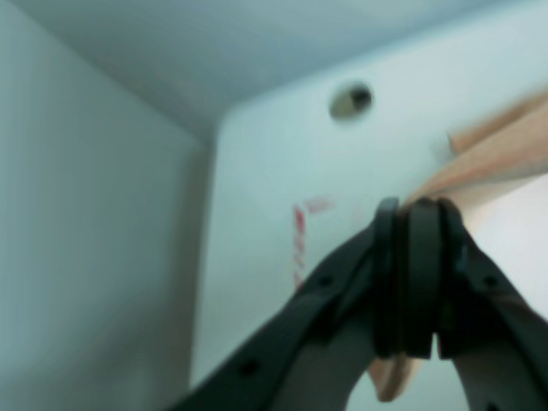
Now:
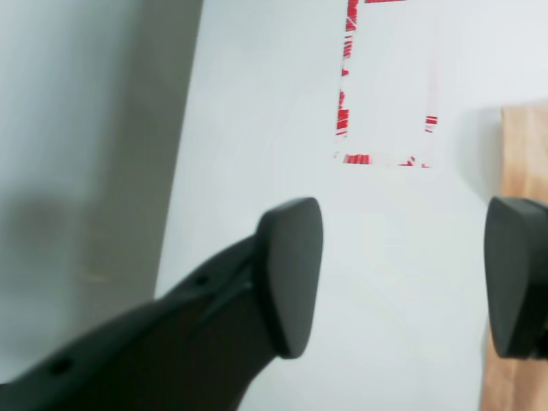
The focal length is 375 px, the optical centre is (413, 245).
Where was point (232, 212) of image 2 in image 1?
hidden
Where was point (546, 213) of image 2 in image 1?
on the gripper
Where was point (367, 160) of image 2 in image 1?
hidden
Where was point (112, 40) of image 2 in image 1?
[143, 256]
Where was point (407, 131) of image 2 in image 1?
hidden
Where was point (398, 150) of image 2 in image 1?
hidden
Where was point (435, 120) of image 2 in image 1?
hidden
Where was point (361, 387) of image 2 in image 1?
out of view
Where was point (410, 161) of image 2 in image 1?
hidden
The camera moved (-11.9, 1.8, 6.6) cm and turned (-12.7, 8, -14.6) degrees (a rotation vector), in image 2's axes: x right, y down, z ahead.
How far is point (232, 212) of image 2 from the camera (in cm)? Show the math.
In image 1: hidden, so can't triangulate
Estimated depth ≈ 32.4 cm
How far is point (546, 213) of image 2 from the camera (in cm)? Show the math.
In image 1: it moves with the camera, so can't triangulate
Estimated depth ≈ 8.7 cm
